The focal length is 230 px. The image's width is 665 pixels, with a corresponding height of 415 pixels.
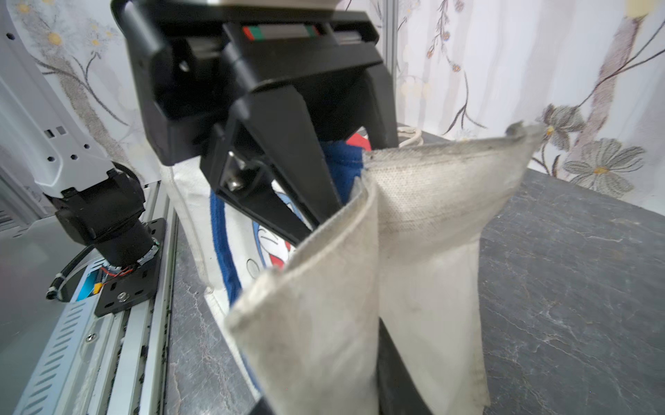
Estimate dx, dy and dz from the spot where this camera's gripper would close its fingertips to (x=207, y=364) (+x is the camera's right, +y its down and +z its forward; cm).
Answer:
(-14.8, 12.1, 16.8)

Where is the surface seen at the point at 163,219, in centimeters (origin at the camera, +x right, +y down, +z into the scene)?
(-35.7, 3.4, 47.9)

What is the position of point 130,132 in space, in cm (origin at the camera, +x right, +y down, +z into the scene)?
(-51.2, -16.0, 57.5)

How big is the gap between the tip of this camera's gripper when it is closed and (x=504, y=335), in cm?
25.7

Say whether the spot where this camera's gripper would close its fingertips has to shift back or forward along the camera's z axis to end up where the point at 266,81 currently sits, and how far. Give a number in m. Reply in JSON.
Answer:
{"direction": "back", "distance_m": 0.018}

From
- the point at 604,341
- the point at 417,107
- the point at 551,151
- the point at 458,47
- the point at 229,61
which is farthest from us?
the point at 417,107

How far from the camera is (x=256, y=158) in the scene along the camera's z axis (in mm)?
93

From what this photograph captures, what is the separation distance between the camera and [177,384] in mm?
251

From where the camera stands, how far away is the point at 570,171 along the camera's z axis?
48.3cm

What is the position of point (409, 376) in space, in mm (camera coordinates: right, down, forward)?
(19, 43, 61)

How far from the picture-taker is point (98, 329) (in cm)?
30.6

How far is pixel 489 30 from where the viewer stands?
0.538 meters

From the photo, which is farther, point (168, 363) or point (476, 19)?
point (476, 19)

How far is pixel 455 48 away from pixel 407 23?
0.196m

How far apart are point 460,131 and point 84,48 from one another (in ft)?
2.950

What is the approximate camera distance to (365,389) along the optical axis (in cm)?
6.3

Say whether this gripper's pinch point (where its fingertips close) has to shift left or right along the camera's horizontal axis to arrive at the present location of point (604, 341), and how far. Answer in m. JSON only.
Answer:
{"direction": "right", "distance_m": 0.275}

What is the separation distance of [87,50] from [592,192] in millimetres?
1031

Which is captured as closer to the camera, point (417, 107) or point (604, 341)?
point (604, 341)

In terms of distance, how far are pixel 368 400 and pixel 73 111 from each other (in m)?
0.783

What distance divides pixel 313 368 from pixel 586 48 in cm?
64.6

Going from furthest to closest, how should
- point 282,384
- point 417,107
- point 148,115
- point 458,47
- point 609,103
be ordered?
point 417,107, point 458,47, point 609,103, point 148,115, point 282,384

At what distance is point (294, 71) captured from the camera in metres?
0.084

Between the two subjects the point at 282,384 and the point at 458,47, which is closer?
the point at 282,384

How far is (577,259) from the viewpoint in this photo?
0.323m

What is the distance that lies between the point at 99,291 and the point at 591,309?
66.3 cm

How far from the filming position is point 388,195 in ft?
0.258
